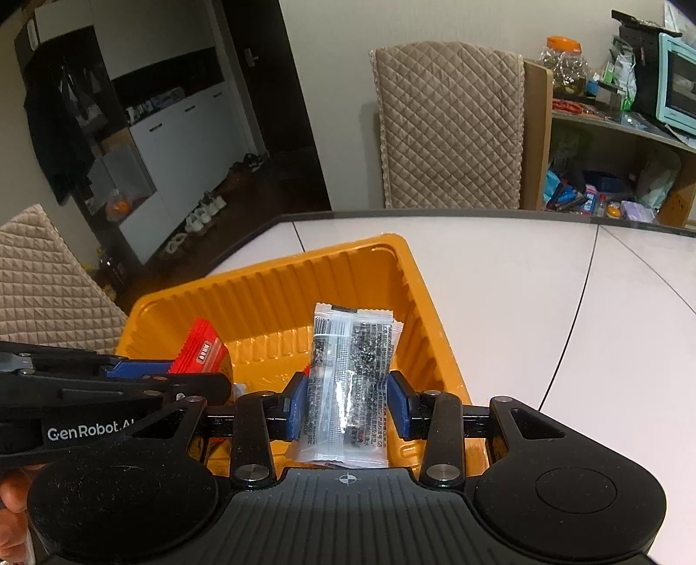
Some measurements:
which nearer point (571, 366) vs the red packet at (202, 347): The red packet at (202, 347)
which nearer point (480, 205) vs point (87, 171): Point (480, 205)
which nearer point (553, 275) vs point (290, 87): Point (553, 275)
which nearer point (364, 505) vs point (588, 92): Point (364, 505)
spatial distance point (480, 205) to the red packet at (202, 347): 0.976 m
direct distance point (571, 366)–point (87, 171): 2.308 m
